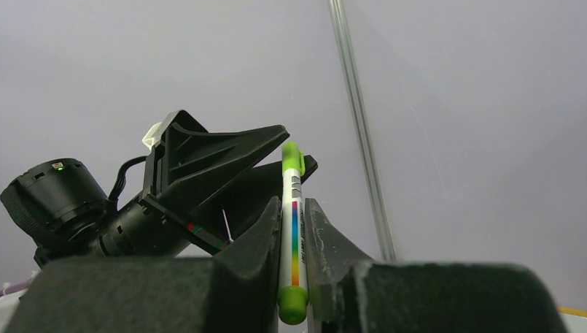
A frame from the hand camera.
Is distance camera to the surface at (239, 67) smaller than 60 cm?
No
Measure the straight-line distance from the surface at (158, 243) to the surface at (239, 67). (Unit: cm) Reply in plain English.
The straight-line distance between the surface at (158, 243) and the surface at (239, 67) is 62.8 cm.
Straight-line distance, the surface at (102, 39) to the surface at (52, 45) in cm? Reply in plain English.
The distance of the surface at (102, 39) from the surface at (52, 45) is about 8.4 cm.
